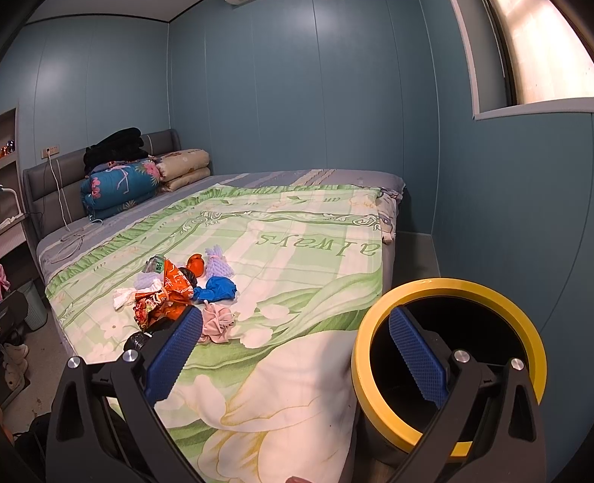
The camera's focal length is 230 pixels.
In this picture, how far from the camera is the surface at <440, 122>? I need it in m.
1.204 metres
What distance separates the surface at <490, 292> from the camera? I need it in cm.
26.0 centimetres
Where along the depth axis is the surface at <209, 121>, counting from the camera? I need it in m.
2.000 metres
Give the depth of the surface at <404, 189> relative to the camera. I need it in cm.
158.0 centimetres
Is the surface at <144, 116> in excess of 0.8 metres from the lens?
yes
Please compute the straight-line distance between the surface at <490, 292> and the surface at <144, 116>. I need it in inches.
115.9 inches
